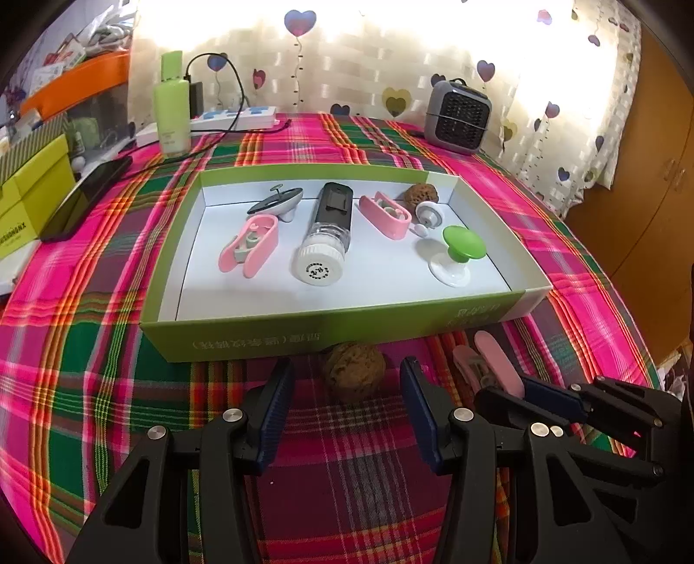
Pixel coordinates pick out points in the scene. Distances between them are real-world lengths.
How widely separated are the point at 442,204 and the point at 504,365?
18.6 cm

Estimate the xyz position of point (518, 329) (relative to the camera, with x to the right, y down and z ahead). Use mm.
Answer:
(125, 25, 164)

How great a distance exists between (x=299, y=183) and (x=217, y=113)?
0.32m

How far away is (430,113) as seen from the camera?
0.37 meters

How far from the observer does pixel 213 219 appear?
187 mm

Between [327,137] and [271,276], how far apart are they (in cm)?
29.0

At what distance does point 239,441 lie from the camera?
2.69 inches

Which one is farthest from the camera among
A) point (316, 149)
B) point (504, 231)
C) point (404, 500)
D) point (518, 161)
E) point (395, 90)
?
point (518, 161)

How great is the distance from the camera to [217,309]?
138 millimetres

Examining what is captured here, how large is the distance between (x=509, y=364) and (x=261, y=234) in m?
0.16

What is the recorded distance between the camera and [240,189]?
194mm

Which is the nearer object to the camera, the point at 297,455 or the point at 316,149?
the point at 297,455

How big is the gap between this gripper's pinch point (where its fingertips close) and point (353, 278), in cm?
6.0

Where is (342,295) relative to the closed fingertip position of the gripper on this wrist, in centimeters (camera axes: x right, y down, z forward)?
(-0.2, -3.5, 2.9)

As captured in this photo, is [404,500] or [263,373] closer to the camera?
[404,500]

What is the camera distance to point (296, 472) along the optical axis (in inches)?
3.75

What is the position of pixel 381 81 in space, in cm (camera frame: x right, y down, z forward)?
(7.7, -46.7, 44.3)

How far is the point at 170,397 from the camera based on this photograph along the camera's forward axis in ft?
0.34

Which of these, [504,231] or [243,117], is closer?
[504,231]

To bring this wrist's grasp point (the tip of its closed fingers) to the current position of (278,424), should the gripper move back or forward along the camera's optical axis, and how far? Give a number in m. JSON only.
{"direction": "back", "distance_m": 0.043}

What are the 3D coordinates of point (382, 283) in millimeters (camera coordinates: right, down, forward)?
(23, -7, 170)

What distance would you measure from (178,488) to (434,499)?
105 millimetres

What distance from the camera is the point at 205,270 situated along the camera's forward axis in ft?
0.51

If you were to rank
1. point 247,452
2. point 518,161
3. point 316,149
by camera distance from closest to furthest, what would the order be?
point 247,452
point 316,149
point 518,161

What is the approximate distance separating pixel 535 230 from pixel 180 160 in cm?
46.2

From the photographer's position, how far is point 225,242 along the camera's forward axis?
0.17 m

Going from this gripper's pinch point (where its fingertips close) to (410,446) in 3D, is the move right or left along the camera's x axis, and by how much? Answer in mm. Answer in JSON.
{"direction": "right", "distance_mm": 30}
